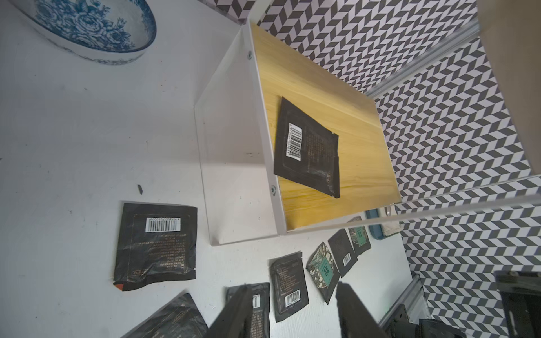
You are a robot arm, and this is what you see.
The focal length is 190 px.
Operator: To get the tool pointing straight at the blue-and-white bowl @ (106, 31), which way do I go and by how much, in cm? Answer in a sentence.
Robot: Correction is 24.8 cm left and 14.2 cm up.
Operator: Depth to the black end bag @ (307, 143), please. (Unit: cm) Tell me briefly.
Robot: Somewhere near 20.7 cm.
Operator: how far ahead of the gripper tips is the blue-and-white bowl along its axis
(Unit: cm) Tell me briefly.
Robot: Roughly 26.2 cm.
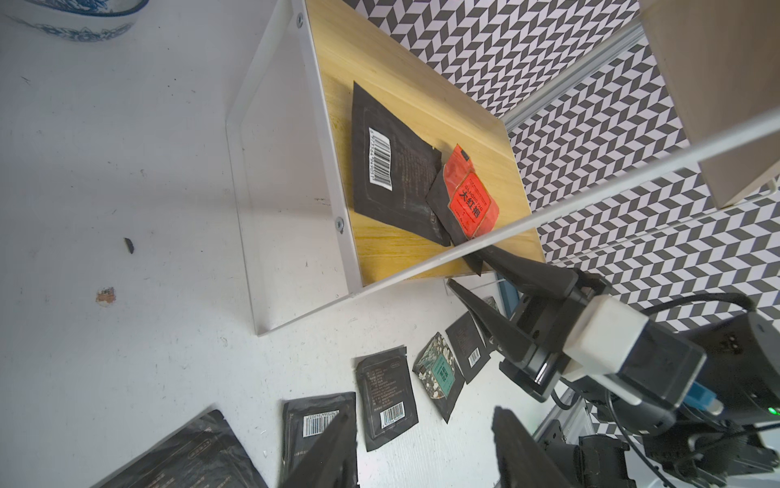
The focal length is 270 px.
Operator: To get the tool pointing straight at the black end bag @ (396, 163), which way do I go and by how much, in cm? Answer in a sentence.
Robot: Correction is 0.8 cm left and 5.9 cm up.
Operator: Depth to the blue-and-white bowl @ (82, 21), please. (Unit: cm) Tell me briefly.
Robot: Somewhere near 19.7 cm.
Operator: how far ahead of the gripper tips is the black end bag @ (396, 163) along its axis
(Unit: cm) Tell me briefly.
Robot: Roughly 12.9 cm.
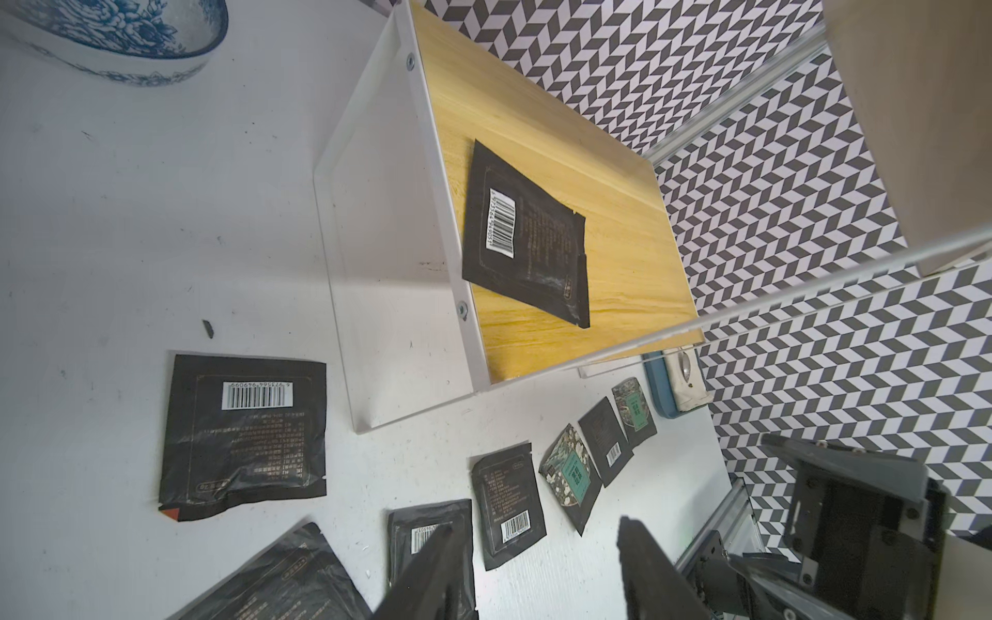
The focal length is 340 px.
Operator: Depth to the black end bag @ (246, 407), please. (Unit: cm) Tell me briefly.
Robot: Somewhere near 22.5 cm.
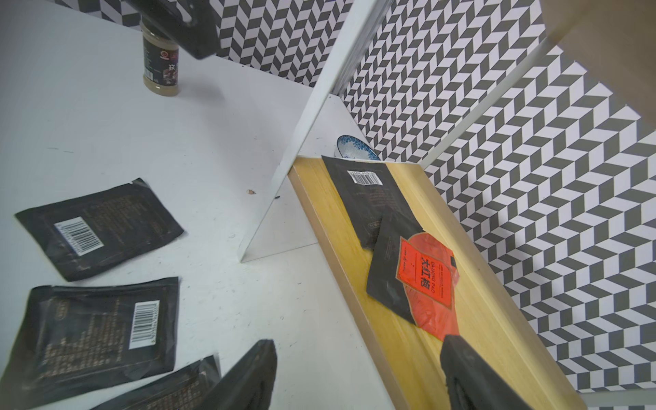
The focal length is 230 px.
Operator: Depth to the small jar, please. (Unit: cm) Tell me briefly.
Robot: Somewhere near 29.9 cm.
